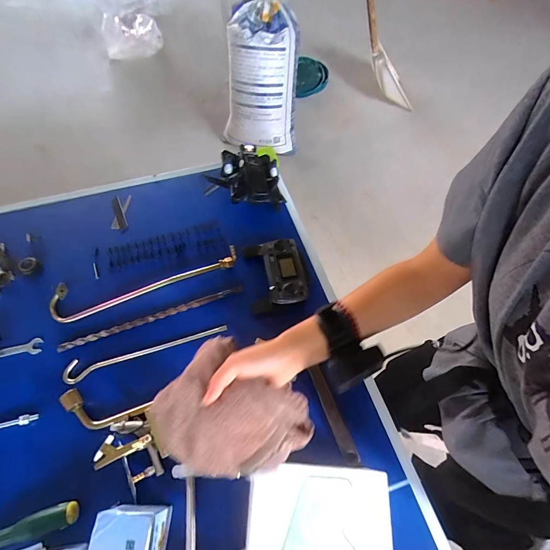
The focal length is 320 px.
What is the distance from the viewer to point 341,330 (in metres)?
0.390

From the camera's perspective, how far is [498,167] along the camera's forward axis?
9.69 inches

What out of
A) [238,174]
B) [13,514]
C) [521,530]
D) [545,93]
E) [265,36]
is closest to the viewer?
[545,93]

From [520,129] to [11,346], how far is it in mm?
766

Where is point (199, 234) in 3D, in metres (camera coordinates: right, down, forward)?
(-0.169, -0.091, 0.722)

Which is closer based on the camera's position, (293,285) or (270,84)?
(293,285)

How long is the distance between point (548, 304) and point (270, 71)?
1.603 metres

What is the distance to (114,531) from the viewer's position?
0.406 m

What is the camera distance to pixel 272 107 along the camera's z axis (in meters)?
1.617

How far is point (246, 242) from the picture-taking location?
2.304 ft

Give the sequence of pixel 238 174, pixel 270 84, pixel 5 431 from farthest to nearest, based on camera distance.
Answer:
pixel 270 84 → pixel 238 174 → pixel 5 431

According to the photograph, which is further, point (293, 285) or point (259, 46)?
point (259, 46)

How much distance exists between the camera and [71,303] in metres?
0.613

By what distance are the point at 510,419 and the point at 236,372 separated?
0.301 meters

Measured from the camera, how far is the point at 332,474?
43.8cm

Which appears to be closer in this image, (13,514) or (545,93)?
(545,93)

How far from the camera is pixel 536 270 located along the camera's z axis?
21.8 centimetres

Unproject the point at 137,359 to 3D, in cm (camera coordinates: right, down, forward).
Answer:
(-24.8, 15.3, 58.2)

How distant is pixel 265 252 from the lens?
0.657m

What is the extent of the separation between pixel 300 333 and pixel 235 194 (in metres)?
0.401

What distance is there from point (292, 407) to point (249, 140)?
163.8 centimetres

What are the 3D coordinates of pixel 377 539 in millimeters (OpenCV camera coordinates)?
(127, 329, 402)

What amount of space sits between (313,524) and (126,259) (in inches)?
22.07
